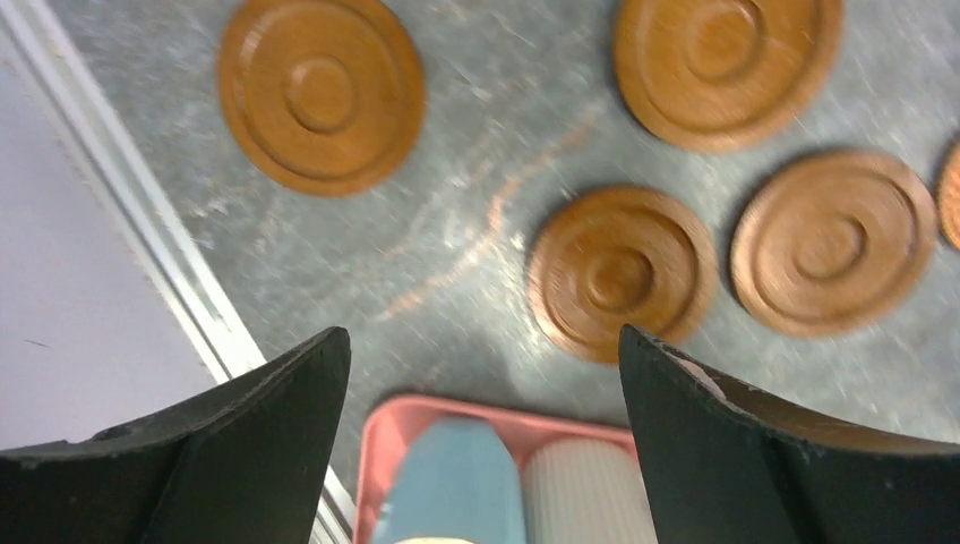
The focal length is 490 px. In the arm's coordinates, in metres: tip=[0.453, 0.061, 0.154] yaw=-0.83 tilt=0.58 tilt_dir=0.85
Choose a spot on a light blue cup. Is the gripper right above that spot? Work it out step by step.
Light blue cup: at (454, 499)
Where the gripper would land: (500, 230)
Gap right in the picture ≈ -0.019 m
Gap up in the picture ≈ -0.117 m
Picture right, in the arm's axes = (cos(yaw), sin(yaw)) = (cos(-0.83), sin(-0.83)) = (0.675, -0.738)
Picture up, in the arm's axes = (-sin(yaw), cos(yaw)) = (0.738, 0.675)
Move = gap right · picture right + gap up · picture up = -0.019 · (0.675, -0.738) + (-0.117) · (0.738, 0.675) = (-0.099, -0.065) m
Target = tip + move = (0.453, 0.061) + (-0.099, -0.065) = (0.354, -0.004) m
Distance to move = √((-0.099)² + (-0.065)²) = 0.118 m
Lined up (within 0.02 m)? 0.118 ≥ 0.02, so no
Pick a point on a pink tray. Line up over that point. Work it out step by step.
Pink tray: at (408, 413)
Where the gripper would land: (500, 230)
Gap right in the picture ≈ -0.061 m
Gap up in the picture ≈ -0.124 m
Picture right, in the arm's axes = (cos(yaw), sin(yaw)) = (cos(-0.83), sin(-0.83)) = (0.675, -0.738)
Picture up, in the arm's axes = (-sin(yaw), cos(yaw)) = (0.738, 0.675)
Move = gap right · picture right + gap up · picture up = -0.061 · (0.675, -0.738) + (-0.124) · (0.738, 0.675) = (-0.133, -0.039) m
Target = tip + move = (0.453, 0.061) + (-0.133, -0.039) = (0.320, 0.022) m
Distance to move = √((-0.133)² + (-0.039)²) = 0.139 m
Lined up before moving (within 0.02 m)? 0.139 ≥ 0.02, so no
